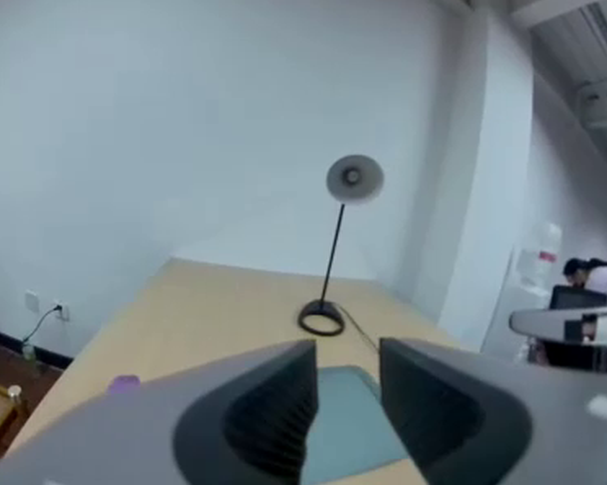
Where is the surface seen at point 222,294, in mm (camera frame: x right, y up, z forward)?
(-277, -181, 825)

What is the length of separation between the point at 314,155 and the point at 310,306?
0.625 meters

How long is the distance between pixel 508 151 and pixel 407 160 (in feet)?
1.961

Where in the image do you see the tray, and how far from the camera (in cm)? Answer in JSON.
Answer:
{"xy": [336, 435], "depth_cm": 35.5}

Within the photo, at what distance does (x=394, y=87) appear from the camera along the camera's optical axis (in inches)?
40.45

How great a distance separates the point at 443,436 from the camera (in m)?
0.068

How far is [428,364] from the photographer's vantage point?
3.16 inches

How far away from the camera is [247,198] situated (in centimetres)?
99.5

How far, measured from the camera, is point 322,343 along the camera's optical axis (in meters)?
0.650

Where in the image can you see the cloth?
[124,382]

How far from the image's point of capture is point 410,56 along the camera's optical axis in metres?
1.005

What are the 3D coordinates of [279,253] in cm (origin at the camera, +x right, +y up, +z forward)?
(-10.3, -5.0, 106.7)

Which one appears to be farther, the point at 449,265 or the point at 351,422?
the point at 449,265

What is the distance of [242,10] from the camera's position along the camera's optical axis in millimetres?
805

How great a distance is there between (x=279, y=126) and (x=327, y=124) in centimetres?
21.2

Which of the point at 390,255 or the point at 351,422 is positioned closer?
the point at 351,422

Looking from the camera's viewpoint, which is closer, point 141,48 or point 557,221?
point 141,48

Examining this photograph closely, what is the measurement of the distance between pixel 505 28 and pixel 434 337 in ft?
6.009

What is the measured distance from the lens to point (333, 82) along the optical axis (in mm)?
966
